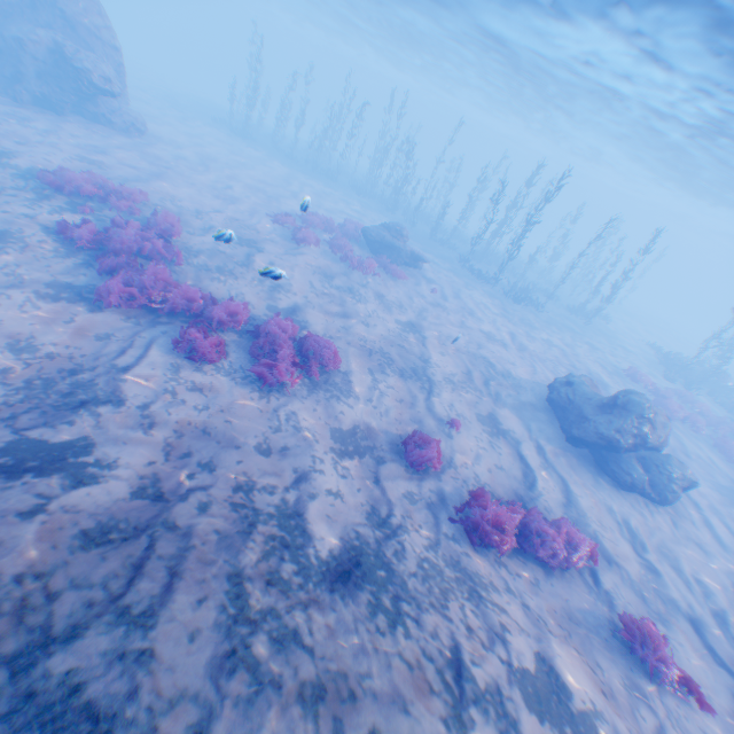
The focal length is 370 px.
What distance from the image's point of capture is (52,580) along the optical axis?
11.6 ft

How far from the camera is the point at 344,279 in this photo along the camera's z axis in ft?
53.5

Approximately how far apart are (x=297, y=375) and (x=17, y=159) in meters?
13.5

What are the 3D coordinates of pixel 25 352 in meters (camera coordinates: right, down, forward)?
(-6.51, -0.27, 7.00)

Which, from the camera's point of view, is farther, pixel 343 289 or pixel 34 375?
pixel 343 289

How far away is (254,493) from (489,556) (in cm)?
476

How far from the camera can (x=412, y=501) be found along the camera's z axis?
7637mm

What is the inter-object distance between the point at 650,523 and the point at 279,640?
11.5m

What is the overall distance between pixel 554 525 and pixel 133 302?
37.3 ft

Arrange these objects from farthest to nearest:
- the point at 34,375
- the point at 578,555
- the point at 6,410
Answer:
the point at 578,555
the point at 34,375
the point at 6,410

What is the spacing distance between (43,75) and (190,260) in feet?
49.9

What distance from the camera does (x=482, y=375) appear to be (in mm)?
14109

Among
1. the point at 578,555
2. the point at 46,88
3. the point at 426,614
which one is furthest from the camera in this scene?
the point at 46,88

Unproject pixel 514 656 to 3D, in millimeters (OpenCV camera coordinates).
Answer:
(1969, 3868, 4902)

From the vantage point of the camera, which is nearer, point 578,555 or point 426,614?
point 426,614

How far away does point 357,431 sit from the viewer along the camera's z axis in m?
8.88

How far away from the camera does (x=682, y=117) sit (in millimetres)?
20906

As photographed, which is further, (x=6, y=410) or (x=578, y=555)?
(x=578, y=555)

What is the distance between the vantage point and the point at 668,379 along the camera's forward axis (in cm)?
2489

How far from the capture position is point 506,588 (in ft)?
21.4

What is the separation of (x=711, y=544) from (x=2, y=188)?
2408 cm

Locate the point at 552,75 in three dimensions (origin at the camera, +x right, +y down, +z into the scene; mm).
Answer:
(12381, -19510, 24531)

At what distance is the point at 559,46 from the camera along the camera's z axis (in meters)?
19.8
